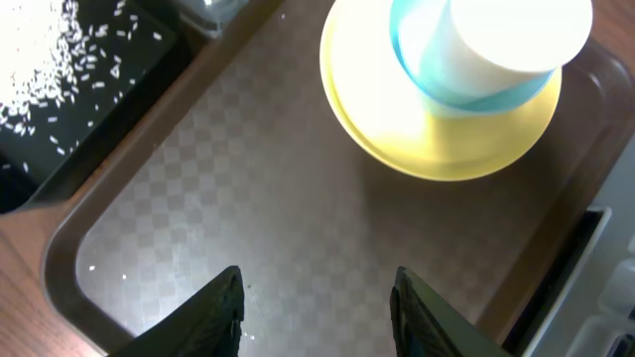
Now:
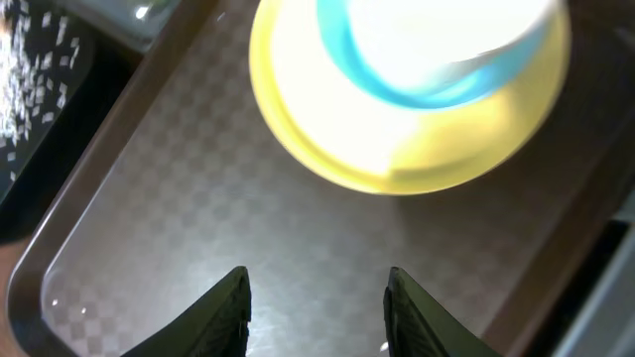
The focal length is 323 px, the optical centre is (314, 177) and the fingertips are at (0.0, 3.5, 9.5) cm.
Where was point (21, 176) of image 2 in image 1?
[82, 143]
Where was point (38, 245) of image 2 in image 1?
[78, 213]
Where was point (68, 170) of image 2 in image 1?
[118, 140]
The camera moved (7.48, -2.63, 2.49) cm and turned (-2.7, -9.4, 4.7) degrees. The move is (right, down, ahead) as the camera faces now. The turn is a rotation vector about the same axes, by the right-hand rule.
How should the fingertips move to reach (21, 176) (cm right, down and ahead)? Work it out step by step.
In image 1: (82, 143)
Lens distortion: small
With the camera's turn undone = (82, 143) rotated by (2.7, 9.4, -4.7) degrees = (151, 147)
Shift in x = 151 − 21 = 130 px
Pixels from centre = 151 − 314 = -163 px
Depth = (focal length × move right − pixels from centre × move ahead) ÷ shift = (323 × 7.48 − (-163) × 2.49) ÷ 130 = (2416.04 − (-405.87)) ÷ 130 = 2821.91 ÷ 130 = 21.7 cm
Right of the camera ≈ -19.9 cm
Down from the camera ≈ -0.1 cm
Offset = (right, down, depth) − fingertips = (-19.9, -0.1, 21.7) − (0.0, 3.5, 9.5) = (-19.9, -3.6, 12.2) cm
Between the fingers? no
